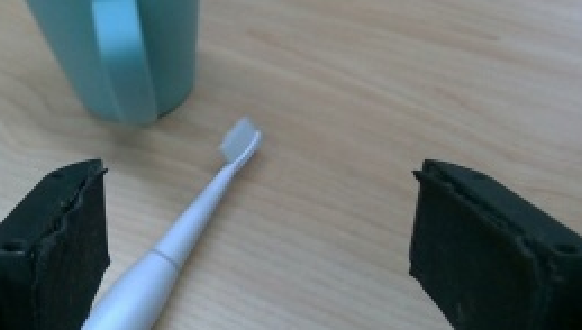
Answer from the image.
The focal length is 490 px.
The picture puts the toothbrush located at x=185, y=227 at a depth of 213 millimetres.
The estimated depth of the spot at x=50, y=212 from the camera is 72 millimetres.
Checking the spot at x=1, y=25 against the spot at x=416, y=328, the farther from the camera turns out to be the spot at x=1, y=25.
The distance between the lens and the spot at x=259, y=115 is 268 millimetres.
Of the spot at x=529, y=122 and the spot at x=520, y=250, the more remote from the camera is the spot at x=529, y=122.
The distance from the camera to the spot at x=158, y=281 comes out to 194 millimetres.
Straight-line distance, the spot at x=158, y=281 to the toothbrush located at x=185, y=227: 28 millimetres.
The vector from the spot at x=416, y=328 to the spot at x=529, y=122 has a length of 136 millimetres.
